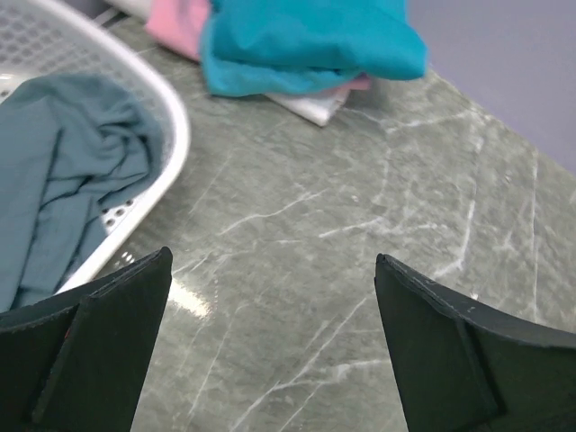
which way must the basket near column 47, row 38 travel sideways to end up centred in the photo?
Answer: right
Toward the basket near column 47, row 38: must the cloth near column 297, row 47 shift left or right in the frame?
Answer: left
